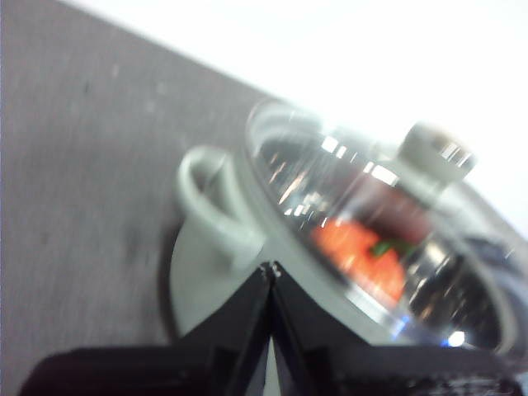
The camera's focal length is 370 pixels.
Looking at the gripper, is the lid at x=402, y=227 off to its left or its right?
right
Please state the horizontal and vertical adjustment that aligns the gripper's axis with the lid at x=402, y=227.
3.8 in to the right, then 1.7 in down
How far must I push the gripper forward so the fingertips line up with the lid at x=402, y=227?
5.2 in
